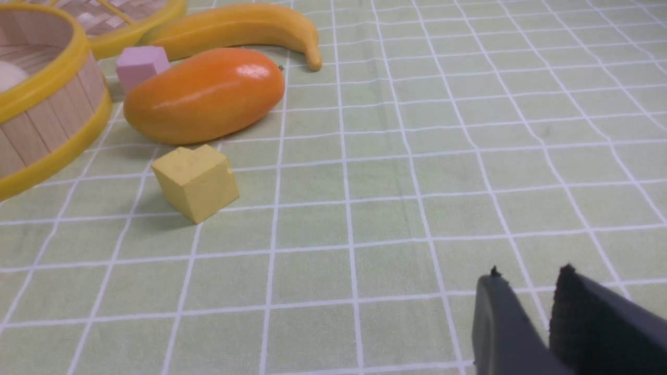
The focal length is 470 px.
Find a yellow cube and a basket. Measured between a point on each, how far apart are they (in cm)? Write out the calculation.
Yellow cube: at (193, 172), depth ~ 29.4 cm
Basket: at (56, 105), depth ~ 34.4 cm
Difference across the image ~ 12.5 cm
Depth difference = 34.4 - 29.4 = 5.0 cm
Distance = sqrt(difference across the image**2 + depth difference**2) = sqrt(12.5**2 + 5.0**2) = 13.5 cm
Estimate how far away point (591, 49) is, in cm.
45.3
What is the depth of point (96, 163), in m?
0.362
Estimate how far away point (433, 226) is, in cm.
29.7
